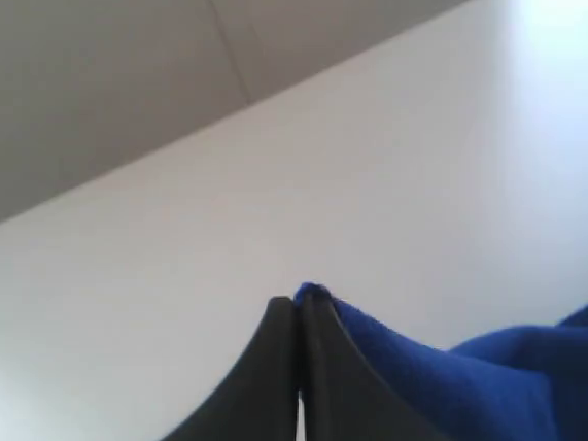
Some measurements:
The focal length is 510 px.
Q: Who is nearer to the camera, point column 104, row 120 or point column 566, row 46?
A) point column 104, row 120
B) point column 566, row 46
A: B
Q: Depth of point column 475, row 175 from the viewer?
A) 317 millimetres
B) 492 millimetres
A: B
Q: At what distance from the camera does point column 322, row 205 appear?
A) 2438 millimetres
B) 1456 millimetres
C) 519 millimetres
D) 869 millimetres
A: C
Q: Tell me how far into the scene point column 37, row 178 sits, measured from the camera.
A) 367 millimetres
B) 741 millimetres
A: B
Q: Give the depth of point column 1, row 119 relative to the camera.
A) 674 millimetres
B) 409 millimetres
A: A
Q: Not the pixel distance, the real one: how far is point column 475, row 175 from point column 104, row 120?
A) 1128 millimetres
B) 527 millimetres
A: B
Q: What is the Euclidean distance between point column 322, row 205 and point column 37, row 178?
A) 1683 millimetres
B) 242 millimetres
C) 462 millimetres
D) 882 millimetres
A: C
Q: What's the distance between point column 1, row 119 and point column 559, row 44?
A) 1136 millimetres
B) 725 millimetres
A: B
